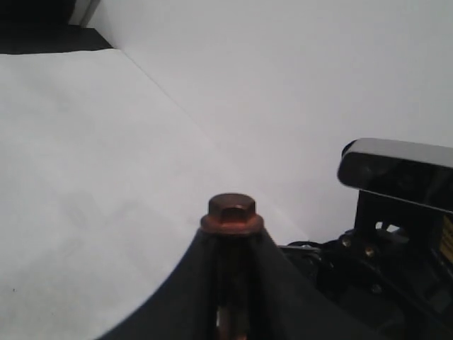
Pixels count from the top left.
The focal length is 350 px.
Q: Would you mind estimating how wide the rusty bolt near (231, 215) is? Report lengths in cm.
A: 1.6
